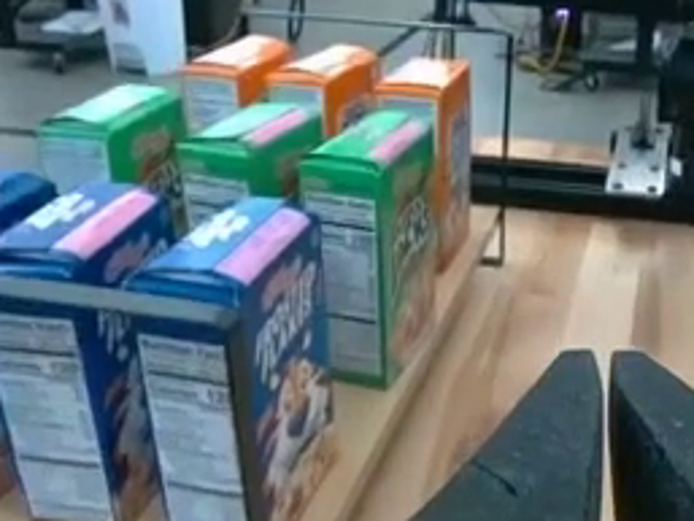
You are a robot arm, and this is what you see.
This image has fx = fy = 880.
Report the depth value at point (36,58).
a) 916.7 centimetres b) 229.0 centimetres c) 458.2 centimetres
c)
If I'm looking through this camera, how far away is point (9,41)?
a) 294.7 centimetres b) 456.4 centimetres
b)
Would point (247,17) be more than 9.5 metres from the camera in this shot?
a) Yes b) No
b)
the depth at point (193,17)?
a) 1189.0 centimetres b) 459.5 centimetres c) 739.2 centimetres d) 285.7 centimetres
b)
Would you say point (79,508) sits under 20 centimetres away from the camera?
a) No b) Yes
a)
